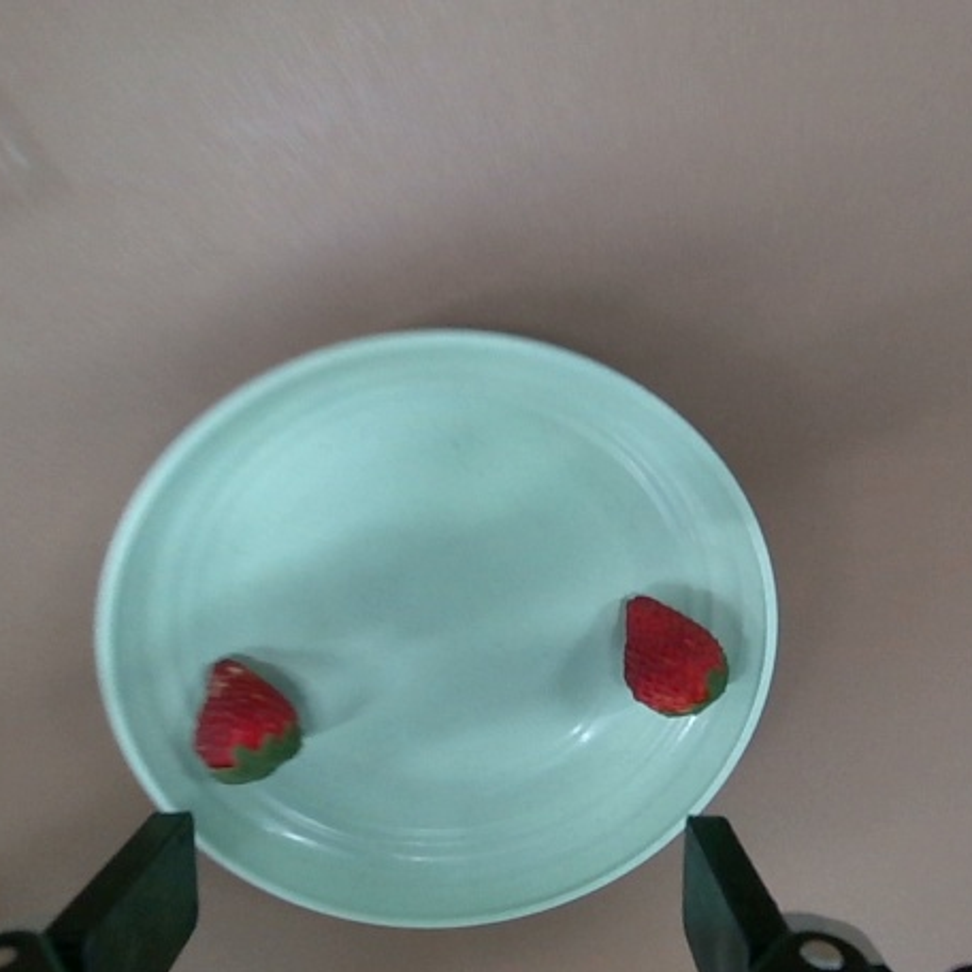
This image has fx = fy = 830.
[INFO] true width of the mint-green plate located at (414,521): 8 inches.
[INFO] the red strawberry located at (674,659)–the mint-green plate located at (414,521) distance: 3 inches.
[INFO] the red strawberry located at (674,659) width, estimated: 1 inch.
